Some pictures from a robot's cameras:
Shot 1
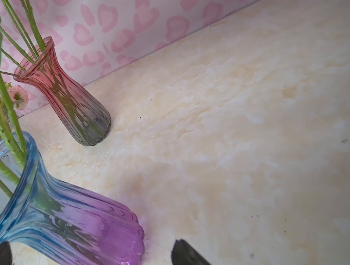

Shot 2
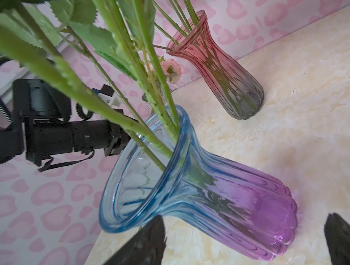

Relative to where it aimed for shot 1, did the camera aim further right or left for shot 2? left
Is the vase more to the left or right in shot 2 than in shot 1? right
